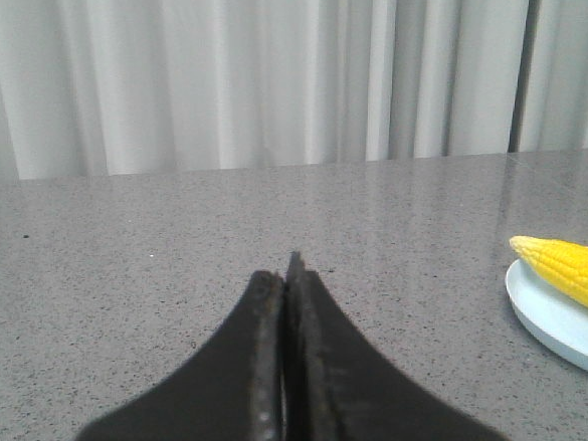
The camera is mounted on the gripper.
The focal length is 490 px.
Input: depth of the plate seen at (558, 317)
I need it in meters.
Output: 0.402 m
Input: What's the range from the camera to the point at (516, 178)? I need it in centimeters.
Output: 71.3 cm
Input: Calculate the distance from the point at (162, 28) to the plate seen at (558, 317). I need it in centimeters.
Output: 62.2 cm
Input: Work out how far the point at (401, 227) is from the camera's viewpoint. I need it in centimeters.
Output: 57.1 cm
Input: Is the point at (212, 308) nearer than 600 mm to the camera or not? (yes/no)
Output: yes
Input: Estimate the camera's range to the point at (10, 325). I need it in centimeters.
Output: 41.3 cm
